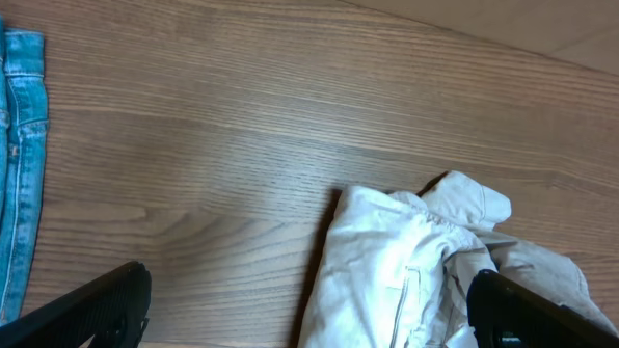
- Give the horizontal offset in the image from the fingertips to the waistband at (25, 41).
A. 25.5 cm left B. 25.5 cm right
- A
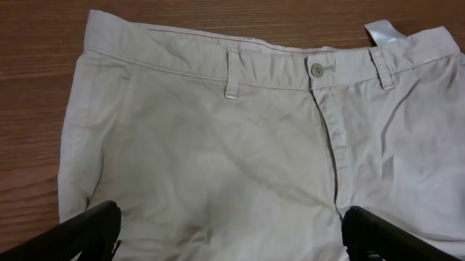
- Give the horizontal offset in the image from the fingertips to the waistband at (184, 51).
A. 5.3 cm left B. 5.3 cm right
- A
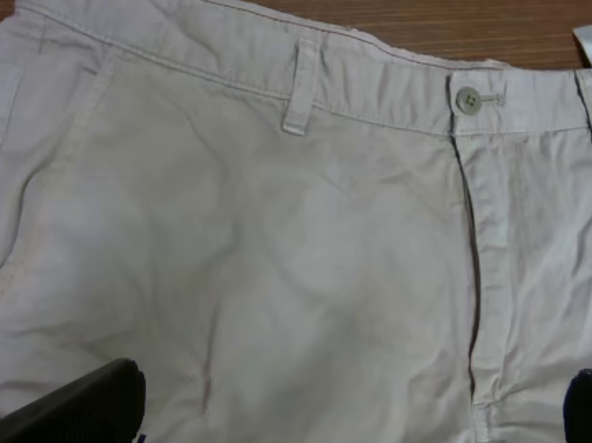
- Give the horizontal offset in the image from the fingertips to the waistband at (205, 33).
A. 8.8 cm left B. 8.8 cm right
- A
